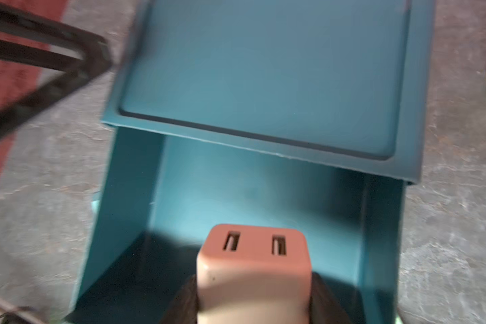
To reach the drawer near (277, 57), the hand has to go right.
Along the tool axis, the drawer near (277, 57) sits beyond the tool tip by 8.2 centimeters.
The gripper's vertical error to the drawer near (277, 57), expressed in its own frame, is 7.9 centimeters up.
